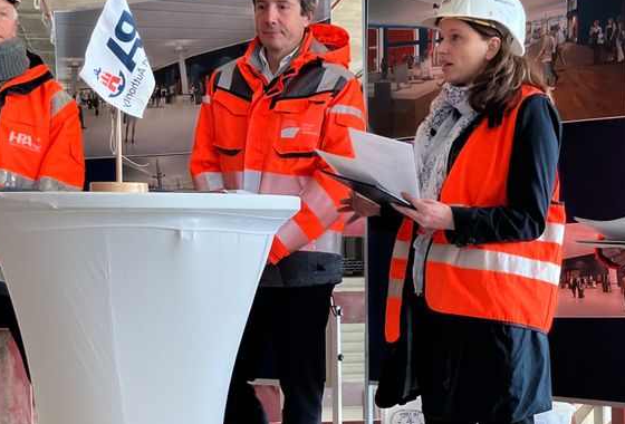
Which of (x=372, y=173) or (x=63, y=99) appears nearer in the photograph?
(x=372, y=173)

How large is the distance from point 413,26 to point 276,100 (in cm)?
81

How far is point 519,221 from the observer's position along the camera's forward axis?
2.04m

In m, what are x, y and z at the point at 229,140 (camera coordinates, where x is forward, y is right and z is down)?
(2.71, -0.25, -0.21)

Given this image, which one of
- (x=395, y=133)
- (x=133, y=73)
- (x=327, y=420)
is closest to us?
(x=133, y=73)

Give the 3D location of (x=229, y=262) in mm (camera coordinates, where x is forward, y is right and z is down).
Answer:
(1596, -147, 90)

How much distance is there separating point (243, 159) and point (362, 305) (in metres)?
1.65

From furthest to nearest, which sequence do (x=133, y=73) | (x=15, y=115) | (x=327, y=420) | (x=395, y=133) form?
(x=327, y=420) → (x=395, y=133) → (x=15, y=115) → (x=133, y=73)

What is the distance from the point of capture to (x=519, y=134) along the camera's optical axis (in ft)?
6.85

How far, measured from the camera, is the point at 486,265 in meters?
2.10

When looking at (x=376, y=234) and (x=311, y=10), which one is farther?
(x=376, y=234)

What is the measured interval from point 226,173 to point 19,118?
0.61 meters

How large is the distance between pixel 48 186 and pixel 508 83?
50.5 inches

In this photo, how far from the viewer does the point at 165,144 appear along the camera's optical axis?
3657 millimetres

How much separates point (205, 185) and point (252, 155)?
0.73 ft

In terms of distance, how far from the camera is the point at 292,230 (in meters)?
2.48

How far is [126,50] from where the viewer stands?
188cm

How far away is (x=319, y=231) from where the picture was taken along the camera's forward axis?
8.22 ft

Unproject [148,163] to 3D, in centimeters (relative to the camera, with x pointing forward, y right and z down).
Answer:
(367, -66, -20)

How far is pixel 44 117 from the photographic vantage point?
8.42 feet

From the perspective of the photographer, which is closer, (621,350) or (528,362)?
(528,362)

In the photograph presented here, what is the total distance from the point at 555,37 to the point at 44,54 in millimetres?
15617

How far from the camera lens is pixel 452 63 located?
2208mm
